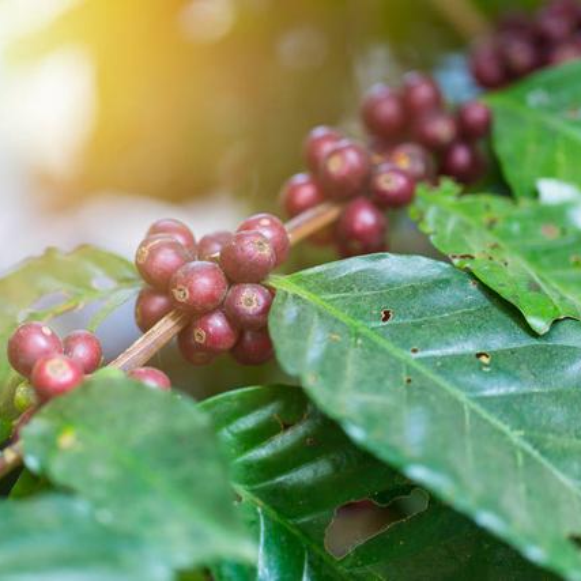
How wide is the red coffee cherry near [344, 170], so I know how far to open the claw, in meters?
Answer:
0.012 m.
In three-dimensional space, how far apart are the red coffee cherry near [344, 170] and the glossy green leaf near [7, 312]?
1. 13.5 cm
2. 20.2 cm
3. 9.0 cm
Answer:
3
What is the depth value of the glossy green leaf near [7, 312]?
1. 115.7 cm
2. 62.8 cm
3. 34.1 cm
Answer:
3
